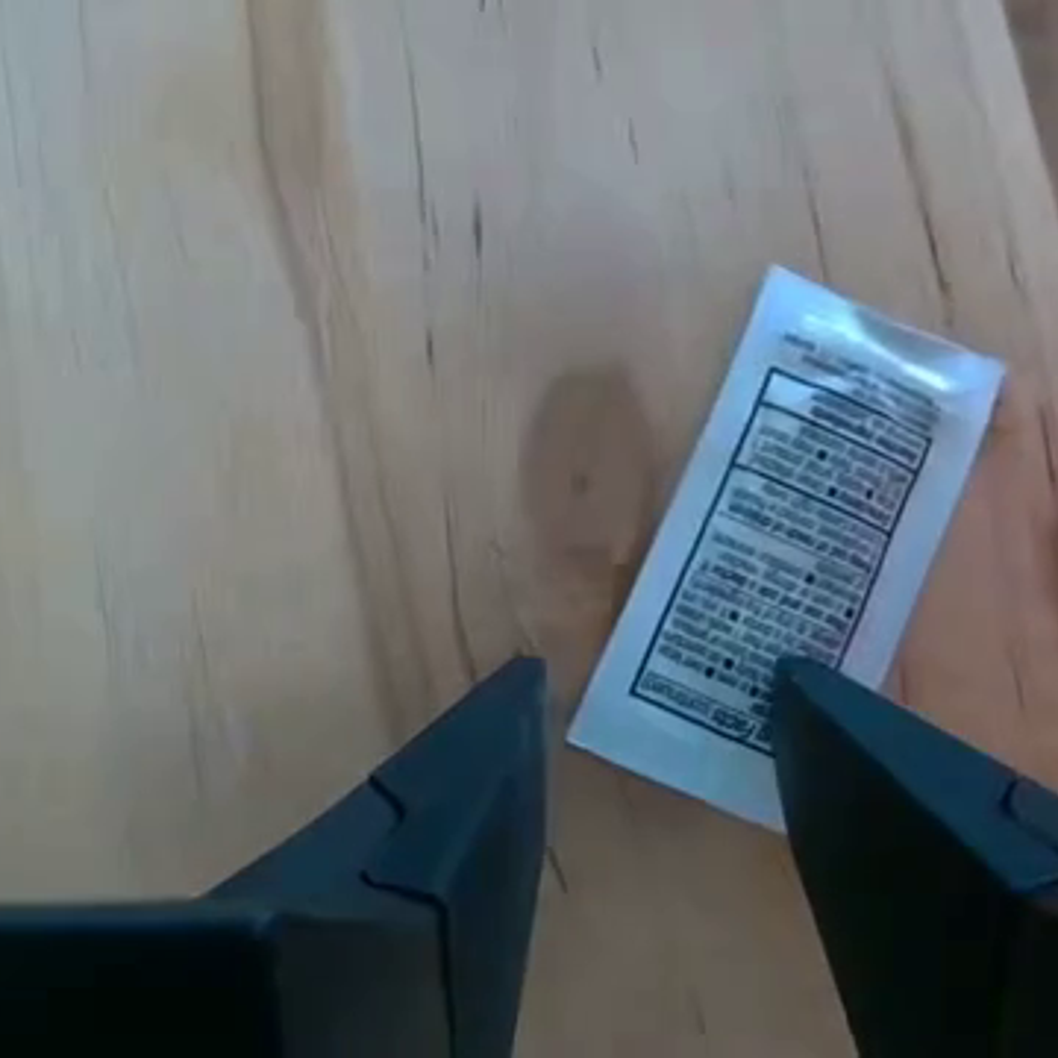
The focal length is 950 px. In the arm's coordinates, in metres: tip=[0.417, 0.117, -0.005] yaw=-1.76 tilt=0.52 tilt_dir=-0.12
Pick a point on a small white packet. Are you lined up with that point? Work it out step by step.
Small white packet: at (847, 421)
Going straight down, the gripper lands at: (671, 689)
Offset right in the image ≈ 0.023 m
Offset up in the image ≈ 0.034 m
Image right, in the arm's axes = (cos(yaw), sin(yaw)) = (cos(-1.76), sin(-1.76)) = (-0.188, -0.982)
Image up, in the arm's axes = (-sin(yaw), cos(yaw)) = (0.982, -0.188)
Move = offset right × image right + offset up × image up = 0.023 × (-0.188, -0.982) + 0.034 × (0.982, -0.188) = (0.029, -0.029) m
Goal = tip + move = (0.417, 0.117) + (0.029, -0.029) = (0.446, 0.088) m
Distance to move = √(0.029² + (-0.029)²) = 0.041 m
Lined up (within 0.02 m)? 0.041 ≥ 0.02, so no
